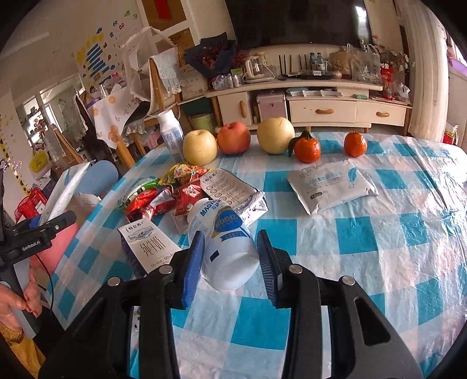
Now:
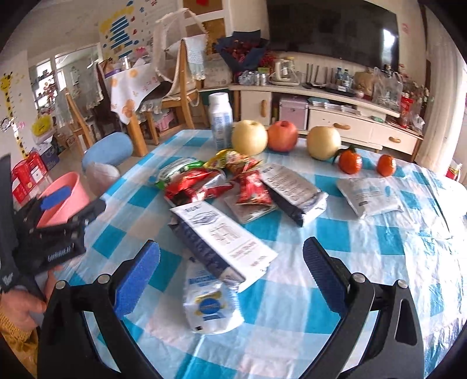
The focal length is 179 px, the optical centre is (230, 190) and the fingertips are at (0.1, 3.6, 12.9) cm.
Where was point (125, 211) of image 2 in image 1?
[100, 233]
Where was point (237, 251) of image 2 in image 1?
[157, 261]
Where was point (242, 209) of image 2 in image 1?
[183, 221]
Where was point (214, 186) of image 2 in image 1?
[162, 202]
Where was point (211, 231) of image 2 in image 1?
[142, 244]
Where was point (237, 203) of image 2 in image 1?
[176, 216]
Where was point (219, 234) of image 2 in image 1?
[147, 246]
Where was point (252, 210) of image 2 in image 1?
[189, 221]
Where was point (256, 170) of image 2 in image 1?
[198, 180]
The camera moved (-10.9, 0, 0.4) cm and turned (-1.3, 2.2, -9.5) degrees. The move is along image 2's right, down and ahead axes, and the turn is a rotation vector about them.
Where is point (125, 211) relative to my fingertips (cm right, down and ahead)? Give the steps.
Same point in image 1: (100, 233)
Lens distortion: too large to triangulate
Depth by eye ≈ 29.0 cm
Right of the camera ≈ -19.6 cm
Down from the camera ≈ 3.9 cm
From the fingertips = (right, down, depth) − fingertips = (-19.6, 3.9, 29.0) − (0.1, 3.6, 12.9) = (-19.7, 0.3, 16.1) cm
Would the fingertips close on that exact spot? no
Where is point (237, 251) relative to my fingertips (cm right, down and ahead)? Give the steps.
Same point in image 1: (157, 261)
Lens distortion: too large to triangulate
Depth by eye ≈ 17.3 cm
Right of the camera ≈ 0.6 cm
Down from the camera ≈ 6.2 cm
From the fingertips = (right, down, depth) − fingertips = (0.6, 6.2, 17.3) − (0.1, 3.6, 12.9) = (0.5, 2.6, 4.4) cm
Would the fingertips close on that exact spot? no
